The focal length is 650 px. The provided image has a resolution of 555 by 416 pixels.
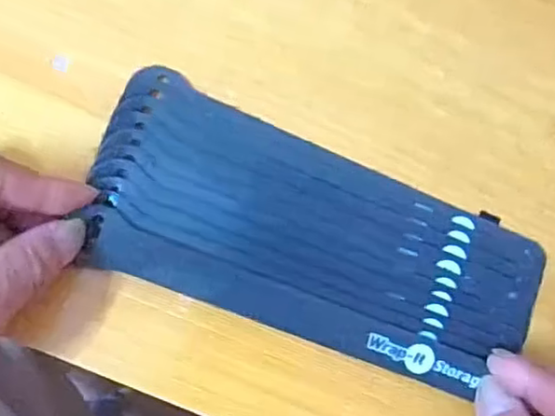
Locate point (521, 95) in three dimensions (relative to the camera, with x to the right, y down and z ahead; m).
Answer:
(0.115, -0.052, 0.300)

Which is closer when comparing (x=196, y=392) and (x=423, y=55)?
(x=196, y=392)

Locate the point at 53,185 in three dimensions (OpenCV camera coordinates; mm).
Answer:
(-83, -8, 248)

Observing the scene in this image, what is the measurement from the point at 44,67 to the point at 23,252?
0.294 feet

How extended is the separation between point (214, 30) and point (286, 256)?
105mm

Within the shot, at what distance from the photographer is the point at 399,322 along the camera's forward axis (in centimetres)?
27.7

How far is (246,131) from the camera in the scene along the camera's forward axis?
0.284 meters

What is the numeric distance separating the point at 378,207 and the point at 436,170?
0.033 m

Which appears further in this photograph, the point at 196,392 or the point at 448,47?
the point at 448,47

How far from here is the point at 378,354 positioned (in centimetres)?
27.3

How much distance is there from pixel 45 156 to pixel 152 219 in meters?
0.052

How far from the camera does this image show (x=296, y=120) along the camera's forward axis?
287 mm

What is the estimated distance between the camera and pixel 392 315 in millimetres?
276

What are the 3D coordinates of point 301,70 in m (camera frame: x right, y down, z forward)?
(0.012, -0.061, 0.291)

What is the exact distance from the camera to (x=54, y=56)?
0.931ft

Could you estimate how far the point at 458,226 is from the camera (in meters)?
0.289

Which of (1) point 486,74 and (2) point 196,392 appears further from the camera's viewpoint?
(1) point 486,74

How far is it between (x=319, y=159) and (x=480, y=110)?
0.080m

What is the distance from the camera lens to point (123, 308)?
27.1 centimetres

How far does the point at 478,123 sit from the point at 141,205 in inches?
6.15

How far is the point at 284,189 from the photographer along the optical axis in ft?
0.920
